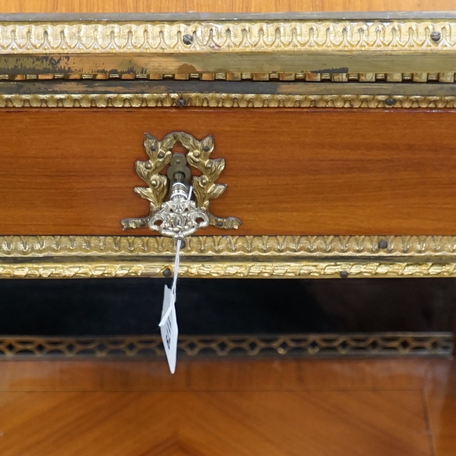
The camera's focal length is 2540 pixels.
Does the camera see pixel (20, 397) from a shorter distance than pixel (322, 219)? No.
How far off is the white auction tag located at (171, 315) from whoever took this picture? Somewhere near 1.23 meters.
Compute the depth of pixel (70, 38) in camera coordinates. Looks like 1.14 meters.
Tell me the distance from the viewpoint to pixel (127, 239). Estimated at 1.21 meters.
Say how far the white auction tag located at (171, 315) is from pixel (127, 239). About 0.05 meters.
